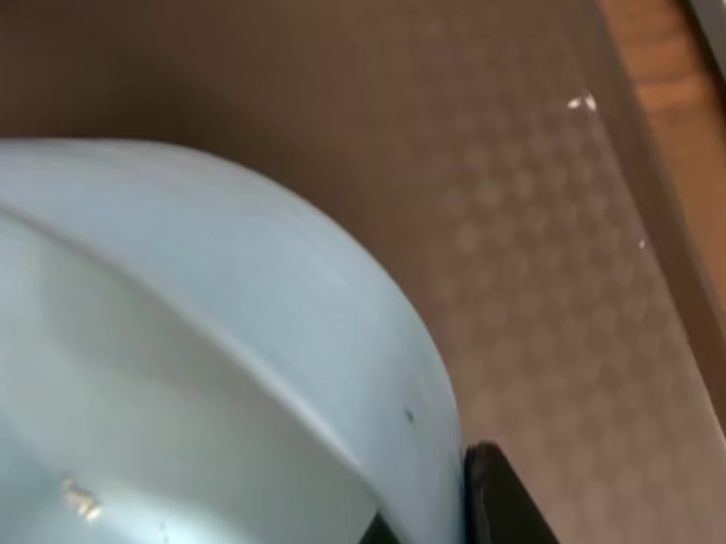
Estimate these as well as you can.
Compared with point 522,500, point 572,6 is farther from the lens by 0.23 m.
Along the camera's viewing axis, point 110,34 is 0.26 m out.
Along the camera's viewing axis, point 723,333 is 0.27 m out.
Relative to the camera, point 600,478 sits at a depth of 0.25 m.
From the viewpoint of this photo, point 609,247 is 0.28 m away.
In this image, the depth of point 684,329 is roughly 0.27 m.
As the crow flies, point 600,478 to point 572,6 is 0.23 m.
